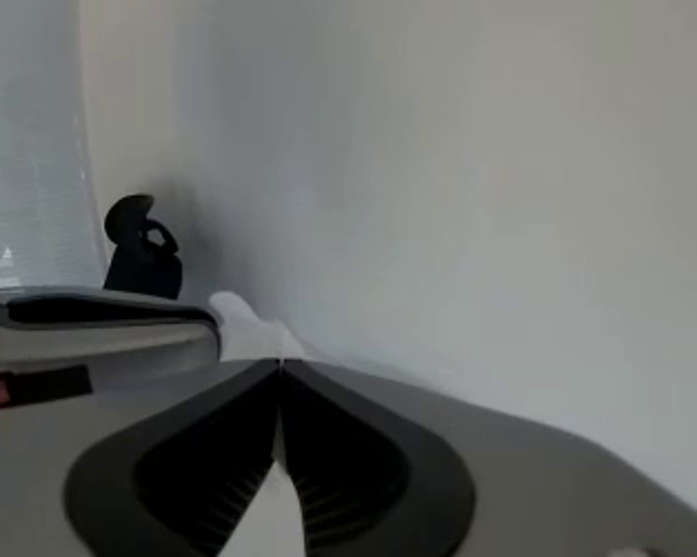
Q1. how far between the surface at (453, 247) and the surface at (567, 265)
A1. Looks like 13.3 centimetres.

Q2. Now determine: the surface at (302, 52) or the surface at (258, 109), which is farther from the camera?
A2. The surface at (258, 109) is the more distant one.

Q3. Which one is farther, camera-wise: the surface at (529, 138) or the surface at (156, 194)?
A3. That's the surface at (156, 194).

Q4. Estimate depth: the surface at (567, 265).
A4. Approximately 32.8 centimetres.

Q5. Less than 20 centimetres from the camera: is that where the surface at (453, 247) is? Answer yes or no.
A5. no

Q6. From the camera, how far is the surface at (449, 149)?
A6. About 37.3 centimetres from the camera.

Q7. Between the surface at (258, 109) and the surface at (449, 149), how far is it?
A7. About 39.9 centimetres apart.

